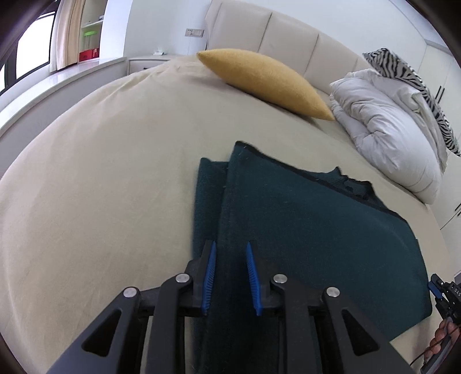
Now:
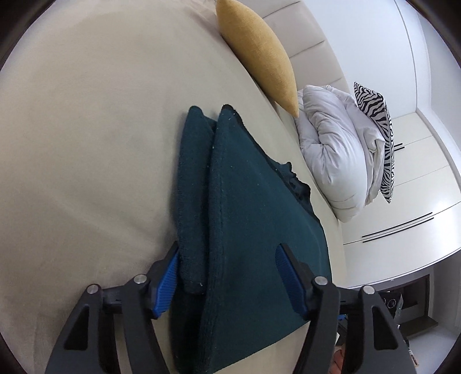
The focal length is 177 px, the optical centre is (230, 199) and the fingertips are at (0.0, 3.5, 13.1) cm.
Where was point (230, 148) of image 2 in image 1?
[243, 180]
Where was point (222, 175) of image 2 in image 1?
[231, 207]
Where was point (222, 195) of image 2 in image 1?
[230, 225]
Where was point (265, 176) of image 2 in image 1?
[299, 191]
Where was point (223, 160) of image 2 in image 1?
[233, 194]
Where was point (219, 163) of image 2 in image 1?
[228, 198]
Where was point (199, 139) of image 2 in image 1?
[209, 184]
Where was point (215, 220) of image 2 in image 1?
[220, 247]
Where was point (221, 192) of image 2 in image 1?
[228, 222]
